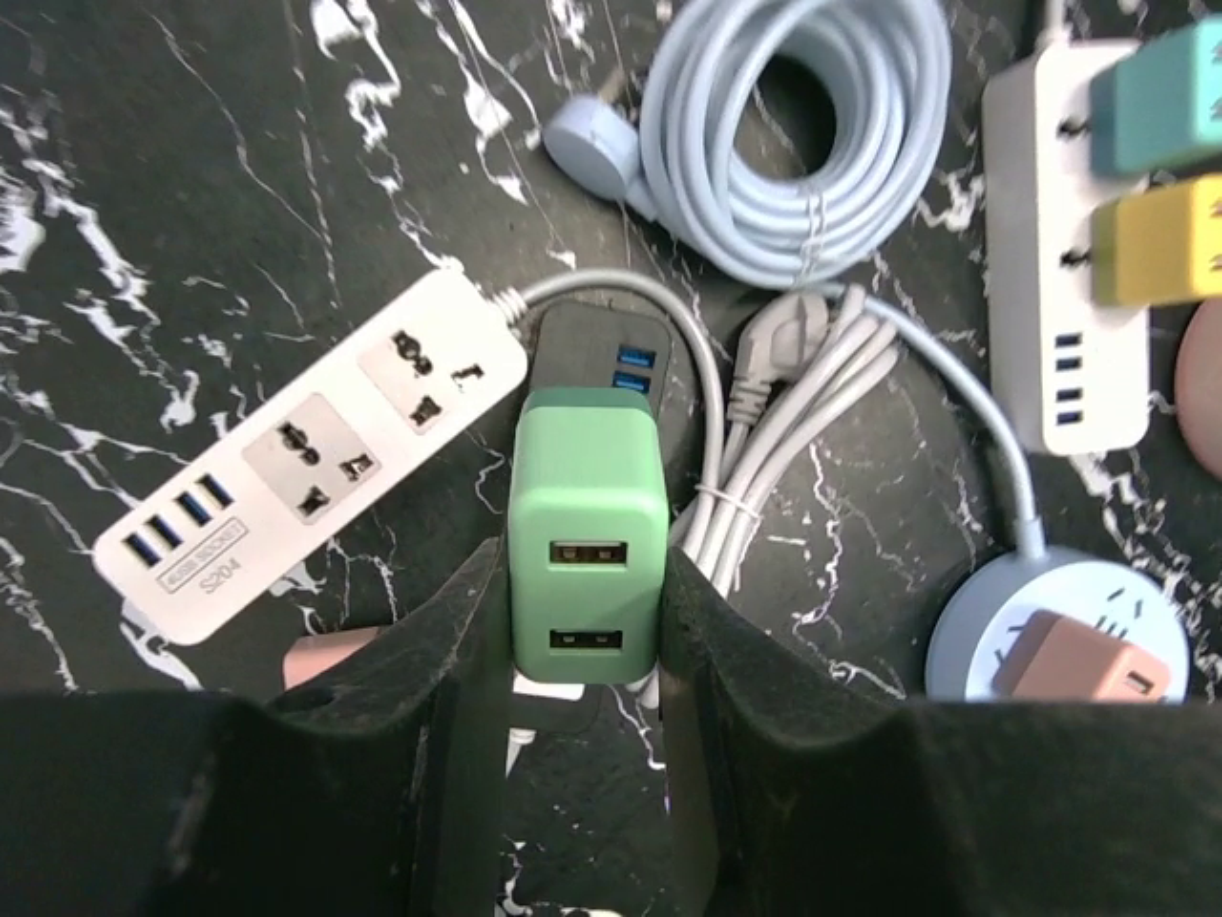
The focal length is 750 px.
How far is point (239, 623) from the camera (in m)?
0.28
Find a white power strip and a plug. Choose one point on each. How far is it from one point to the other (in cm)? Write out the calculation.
White power strip: at (363, 419), depth ≈ 25.5 cm
Plug: at (1156, 239), depth ≈ 26.2 cm
Offset across the image ≈ 28.5 cm
Depth offset = 26.2 - 25.5 = 0.7 cm
Total distance = √(offset across the image² + depth offset²) = √(28.5² + 0.7²) = 28.5 cm
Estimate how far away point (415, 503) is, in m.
0.29
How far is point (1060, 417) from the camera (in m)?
0.30
